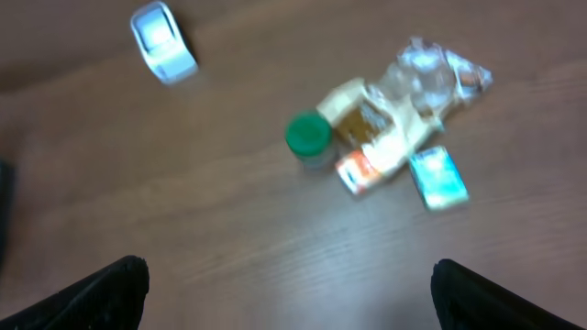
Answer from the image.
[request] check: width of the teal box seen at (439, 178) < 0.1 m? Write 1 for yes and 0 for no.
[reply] 1
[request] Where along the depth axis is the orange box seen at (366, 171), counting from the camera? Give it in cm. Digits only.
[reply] 42.4
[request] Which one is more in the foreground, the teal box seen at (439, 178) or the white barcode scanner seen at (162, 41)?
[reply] teal box
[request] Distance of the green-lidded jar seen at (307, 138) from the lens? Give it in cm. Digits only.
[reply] 41.0
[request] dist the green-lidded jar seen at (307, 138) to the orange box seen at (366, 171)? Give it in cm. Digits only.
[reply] 9.7
